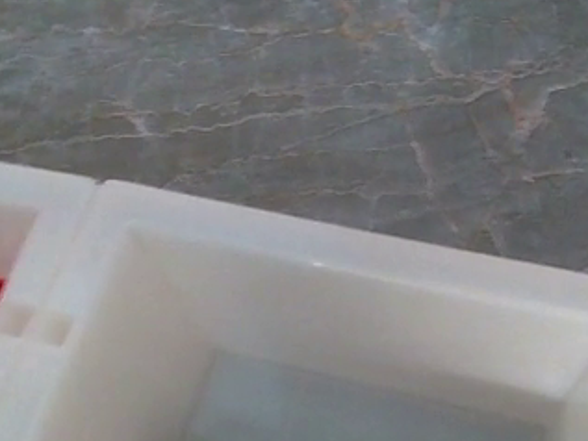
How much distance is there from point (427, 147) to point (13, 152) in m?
0.149

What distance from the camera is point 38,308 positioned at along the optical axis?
0.148 metres

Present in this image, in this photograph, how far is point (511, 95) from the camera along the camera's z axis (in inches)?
10.05

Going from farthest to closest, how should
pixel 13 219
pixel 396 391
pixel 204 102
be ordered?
pixel 204 102 → pixel 396 391 → pixel 13 219

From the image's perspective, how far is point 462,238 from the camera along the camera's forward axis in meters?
0.230

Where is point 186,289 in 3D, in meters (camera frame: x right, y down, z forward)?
(-0.025, 0.016, 0.169)

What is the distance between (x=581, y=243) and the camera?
223mm

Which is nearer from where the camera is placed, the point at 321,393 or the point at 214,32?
the point at 321,393

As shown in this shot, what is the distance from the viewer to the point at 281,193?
248 mm

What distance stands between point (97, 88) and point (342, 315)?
0.537ft

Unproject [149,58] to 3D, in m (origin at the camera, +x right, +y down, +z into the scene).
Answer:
(-0.055, -0.061, 0.287)

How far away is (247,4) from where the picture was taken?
294 mm

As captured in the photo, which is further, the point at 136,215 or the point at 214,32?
the point at 214,32

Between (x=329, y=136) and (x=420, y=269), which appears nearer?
(x=420, y=269)

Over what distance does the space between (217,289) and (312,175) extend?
93 millimetres

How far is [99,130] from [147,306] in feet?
0.413

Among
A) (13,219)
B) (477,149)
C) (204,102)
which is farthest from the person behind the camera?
(204,102)

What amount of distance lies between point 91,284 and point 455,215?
12.7 centimetres

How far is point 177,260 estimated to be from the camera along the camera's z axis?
158 millimetres

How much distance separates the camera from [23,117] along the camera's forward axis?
0.281 m

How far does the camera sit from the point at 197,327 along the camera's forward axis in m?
0.191

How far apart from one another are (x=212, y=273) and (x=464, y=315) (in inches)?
2.17

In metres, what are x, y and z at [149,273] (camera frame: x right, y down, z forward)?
(-0.031, 0.012, 0.161)
